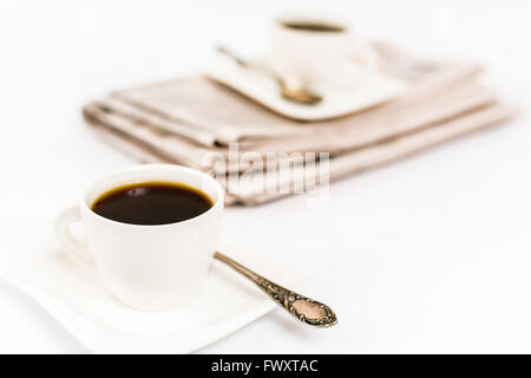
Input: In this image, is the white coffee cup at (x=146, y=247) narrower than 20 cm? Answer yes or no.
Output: yes
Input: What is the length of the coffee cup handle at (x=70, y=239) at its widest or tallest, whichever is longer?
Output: approximately 3.0 cm
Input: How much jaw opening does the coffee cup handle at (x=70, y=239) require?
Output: approximately 1.5 cm
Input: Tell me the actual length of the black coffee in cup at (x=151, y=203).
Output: approximately 6.1 cm
